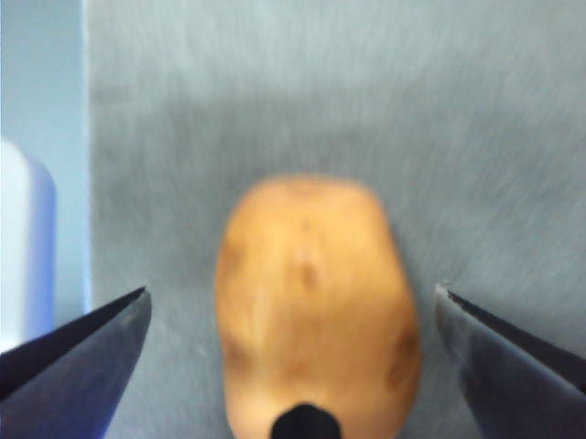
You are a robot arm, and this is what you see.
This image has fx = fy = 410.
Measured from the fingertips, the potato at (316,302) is 2.5 cm away.
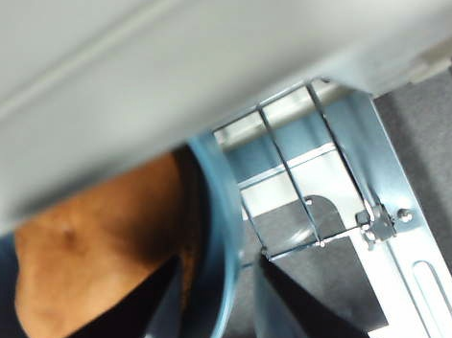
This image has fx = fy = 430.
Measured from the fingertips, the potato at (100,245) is 3.7 cm away.
